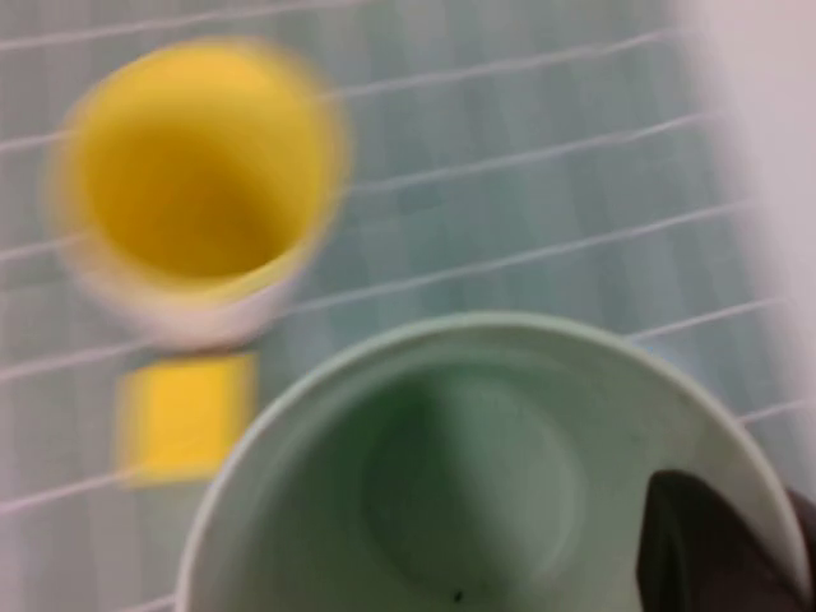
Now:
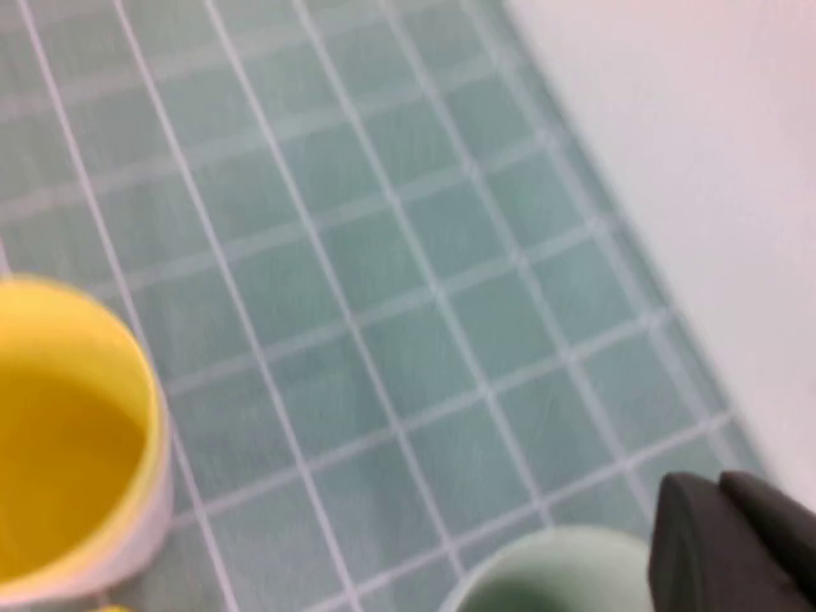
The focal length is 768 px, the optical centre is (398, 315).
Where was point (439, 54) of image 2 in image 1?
out of view
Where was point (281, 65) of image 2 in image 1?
out of view
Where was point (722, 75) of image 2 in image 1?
out of view
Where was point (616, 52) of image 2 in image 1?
out of view
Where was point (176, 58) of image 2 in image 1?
out of view
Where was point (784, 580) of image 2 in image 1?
on the gripper
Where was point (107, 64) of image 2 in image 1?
out of view
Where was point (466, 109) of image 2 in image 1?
out of view
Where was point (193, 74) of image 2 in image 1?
out of view
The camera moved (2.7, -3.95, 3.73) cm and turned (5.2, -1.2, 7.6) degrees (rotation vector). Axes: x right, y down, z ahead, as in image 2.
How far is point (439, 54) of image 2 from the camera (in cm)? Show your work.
Match in image 1: out of view, so can't triangulate
Estimated depth: about 39.1 cm
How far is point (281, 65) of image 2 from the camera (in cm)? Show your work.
Match in image 1: out of view, so can't triangulate
Estimated depth: about 37.5 cm
